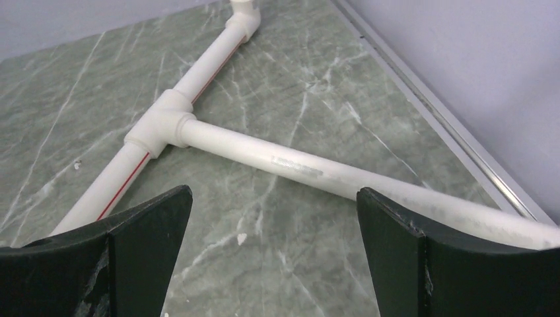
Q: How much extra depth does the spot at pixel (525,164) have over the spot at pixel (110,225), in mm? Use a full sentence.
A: Relative to the spot at pixel (110,225), the spot at pixel (525,164) is further back by 157 millimetres.
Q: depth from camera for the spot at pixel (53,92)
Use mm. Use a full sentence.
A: The camera depth at the spot at pixel (53,92) is 362 millimetres.
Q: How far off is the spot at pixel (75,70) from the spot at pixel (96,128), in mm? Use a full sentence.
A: Taking depth into account, the spot at pixel (96,128) and the spot at pixel (75,70) are 131 millimetres apart.
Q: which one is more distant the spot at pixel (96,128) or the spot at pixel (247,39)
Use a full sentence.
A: Between the spot at pixel (96,128) and the spot at pixel (247,39), the more distant from the lens is the spot at pixel (247,39).
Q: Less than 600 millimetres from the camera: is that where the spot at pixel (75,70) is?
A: yes
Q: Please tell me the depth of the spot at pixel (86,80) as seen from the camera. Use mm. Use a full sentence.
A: In this image, the depth of the spot at pixel (86,80) is roughly 369 millimetres.
